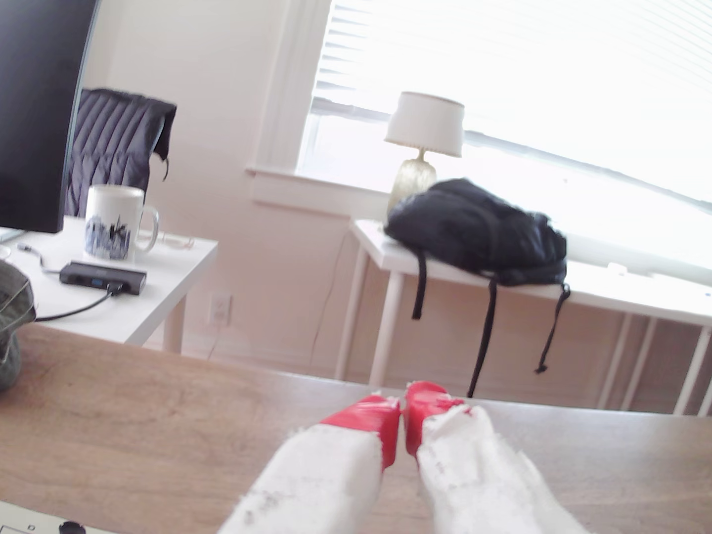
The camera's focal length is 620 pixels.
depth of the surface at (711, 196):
2.1 meters.
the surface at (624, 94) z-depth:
2.0 meters.
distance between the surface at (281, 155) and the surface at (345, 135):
0.2 meters.
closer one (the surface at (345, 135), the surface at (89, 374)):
The surface at (89, 374).
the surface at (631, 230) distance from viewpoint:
2.1 meters.
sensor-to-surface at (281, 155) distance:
2.0 meters.
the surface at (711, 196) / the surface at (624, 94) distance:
0.6 meters.
